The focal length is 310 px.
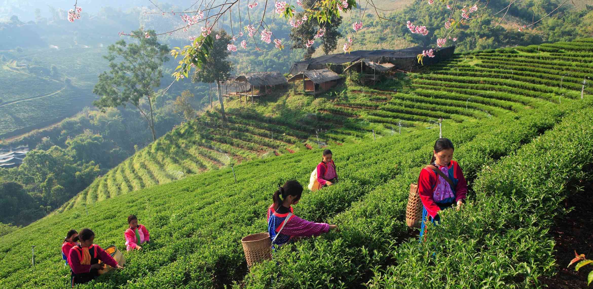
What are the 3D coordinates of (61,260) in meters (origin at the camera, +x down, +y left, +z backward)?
(3.56, 7.24, -9.61)

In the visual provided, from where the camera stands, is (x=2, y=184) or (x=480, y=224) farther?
(x=2, y=184)

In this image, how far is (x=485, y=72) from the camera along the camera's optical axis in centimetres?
2833

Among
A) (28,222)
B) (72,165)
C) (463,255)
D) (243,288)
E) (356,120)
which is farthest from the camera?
(72,165)

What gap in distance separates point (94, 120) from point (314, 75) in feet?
217

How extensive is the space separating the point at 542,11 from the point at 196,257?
7564cm

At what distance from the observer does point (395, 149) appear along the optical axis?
40.9ft

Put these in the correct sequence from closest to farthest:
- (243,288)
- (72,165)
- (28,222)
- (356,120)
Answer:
(243,288)
(356,120)
(28,222)
(72,165)

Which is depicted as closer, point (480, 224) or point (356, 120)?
point (480, 224)

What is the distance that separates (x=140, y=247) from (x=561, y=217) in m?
7.72

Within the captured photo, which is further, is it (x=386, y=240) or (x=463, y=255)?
(x=386, y=240)

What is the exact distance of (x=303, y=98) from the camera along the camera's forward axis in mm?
34406

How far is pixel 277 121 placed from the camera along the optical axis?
32.6 m

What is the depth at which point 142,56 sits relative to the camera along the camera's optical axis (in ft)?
148

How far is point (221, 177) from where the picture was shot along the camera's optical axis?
1917 cm

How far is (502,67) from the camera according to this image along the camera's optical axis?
93.7 ft

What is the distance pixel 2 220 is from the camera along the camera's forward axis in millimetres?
32906

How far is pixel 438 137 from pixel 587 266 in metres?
9.73

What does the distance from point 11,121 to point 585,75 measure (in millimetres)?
99137

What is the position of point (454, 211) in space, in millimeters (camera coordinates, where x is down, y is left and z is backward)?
(870, -2051, -4055)

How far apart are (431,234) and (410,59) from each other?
33211mm

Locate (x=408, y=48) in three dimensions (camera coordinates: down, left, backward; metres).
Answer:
(-13.02, -15.15, -42.38)

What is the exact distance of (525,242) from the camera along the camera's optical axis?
3357 mm
